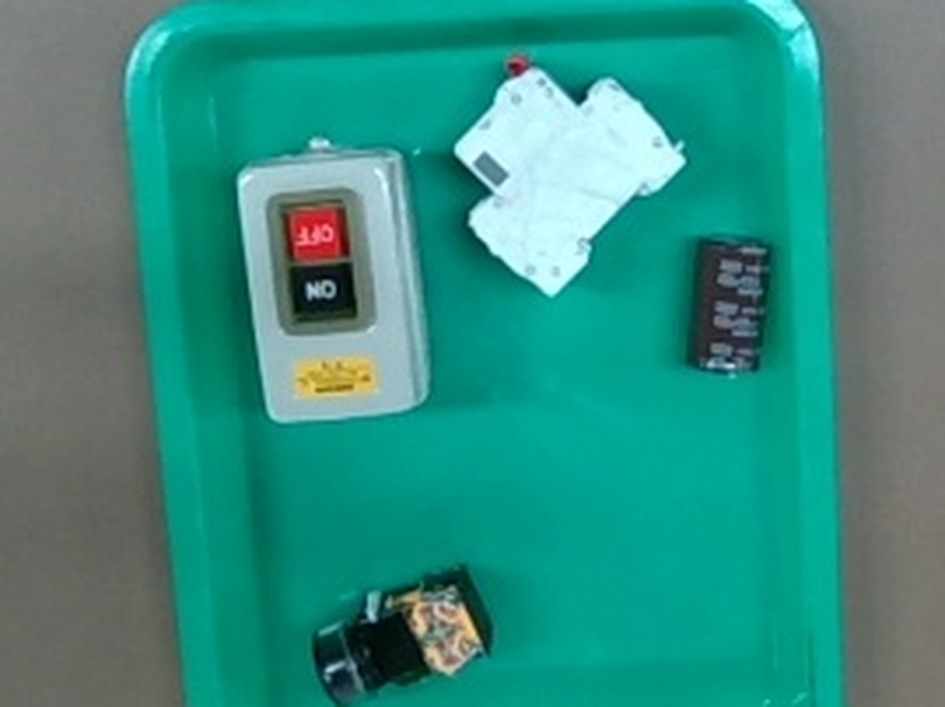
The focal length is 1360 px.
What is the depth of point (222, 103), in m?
0.540
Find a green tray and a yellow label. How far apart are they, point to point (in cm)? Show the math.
Green tray: at (635, 502), depth: about 56.4 cm
Yellow label: at (348, 376), depth: about 50.4 cm
Offset across the image: about 12.1 cm
Depth offset = 56.4 - 50.4 = 6.0 cm
Total distance = sqrt(offset across the image^2 + depth offset^2) = sqrt(12.1^2 + 6.0^2) = 13.5 cm
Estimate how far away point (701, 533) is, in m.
0.565
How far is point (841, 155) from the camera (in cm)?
54.6
